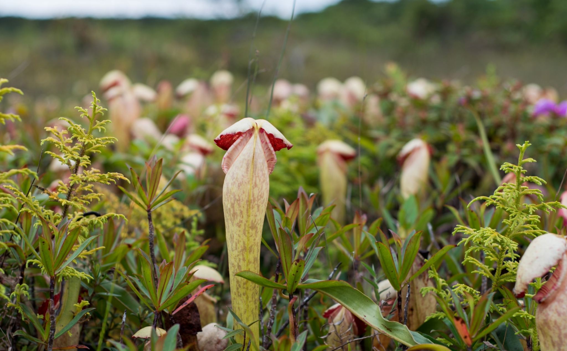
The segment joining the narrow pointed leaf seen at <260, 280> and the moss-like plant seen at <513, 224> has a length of 15.9 cm.
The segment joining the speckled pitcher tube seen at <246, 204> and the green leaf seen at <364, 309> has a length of 10.0 cm.
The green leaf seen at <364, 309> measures 1.3 cm across.
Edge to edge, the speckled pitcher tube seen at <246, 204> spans 2.8 cm.
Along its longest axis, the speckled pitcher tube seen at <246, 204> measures 14.8 cm.
